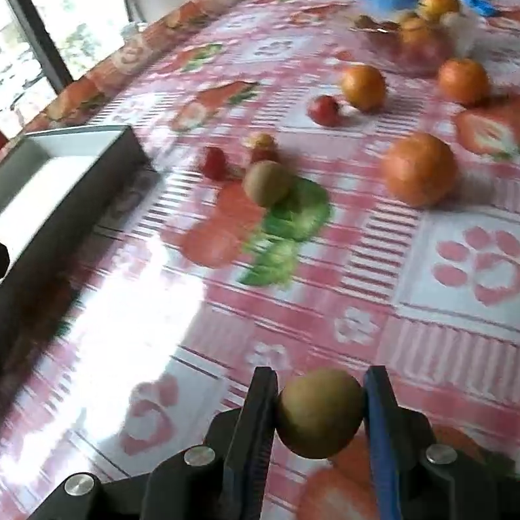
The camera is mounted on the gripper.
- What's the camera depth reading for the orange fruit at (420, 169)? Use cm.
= 18.8
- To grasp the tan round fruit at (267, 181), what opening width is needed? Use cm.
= 2.7
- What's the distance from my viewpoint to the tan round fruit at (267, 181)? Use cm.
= 22.0
